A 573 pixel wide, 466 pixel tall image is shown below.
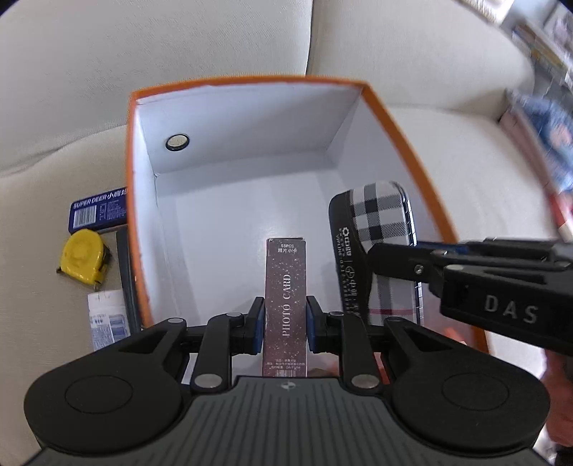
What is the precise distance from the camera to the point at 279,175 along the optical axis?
286 millimetres

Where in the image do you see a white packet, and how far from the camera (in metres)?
(107,319), 0.179 metres

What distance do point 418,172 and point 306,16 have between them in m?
0.311

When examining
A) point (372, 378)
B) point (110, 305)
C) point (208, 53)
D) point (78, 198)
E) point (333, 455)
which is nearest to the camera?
point (333, 455)

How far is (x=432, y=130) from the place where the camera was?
0.412 metres

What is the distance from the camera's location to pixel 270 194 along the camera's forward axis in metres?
0.274

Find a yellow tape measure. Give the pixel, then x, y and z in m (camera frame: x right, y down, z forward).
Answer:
(82, 256), at (-0.195, 0.015, 0.195)

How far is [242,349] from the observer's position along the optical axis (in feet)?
0.321

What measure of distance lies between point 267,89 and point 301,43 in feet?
0.700

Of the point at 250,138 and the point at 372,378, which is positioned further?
the point at 250,138

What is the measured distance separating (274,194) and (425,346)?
0.222 metres

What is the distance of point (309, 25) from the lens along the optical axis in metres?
0.315

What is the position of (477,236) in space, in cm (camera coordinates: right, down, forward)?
(26.6, -0.6, 32.1)

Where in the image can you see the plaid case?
[380,222]

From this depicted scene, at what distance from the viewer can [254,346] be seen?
0.322 ft

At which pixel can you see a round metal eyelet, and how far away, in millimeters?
(176,142), 230 millimeters

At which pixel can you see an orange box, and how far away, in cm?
(245, 203), 26.4 cm

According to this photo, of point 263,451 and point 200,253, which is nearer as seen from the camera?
point 263,451

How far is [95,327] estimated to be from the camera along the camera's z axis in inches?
6.78

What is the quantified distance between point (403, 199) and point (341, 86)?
0.151 m

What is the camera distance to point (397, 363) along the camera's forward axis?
0.253 ft

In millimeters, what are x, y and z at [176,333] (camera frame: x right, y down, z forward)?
(-40, 32, 84)
